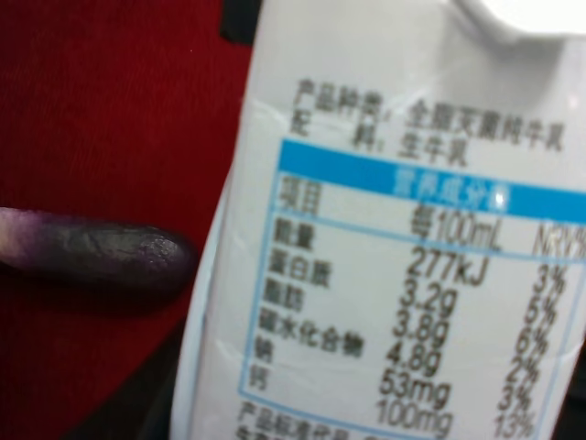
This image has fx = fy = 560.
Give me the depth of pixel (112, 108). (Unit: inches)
About 15 inches.
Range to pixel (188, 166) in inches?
I'd estimate 15 inches.
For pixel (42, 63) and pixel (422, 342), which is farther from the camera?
Looks like pixel (42, 63).
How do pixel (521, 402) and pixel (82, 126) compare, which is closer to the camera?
Pixel (521, 402).
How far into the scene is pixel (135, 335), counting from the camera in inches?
Close to 14 inches.
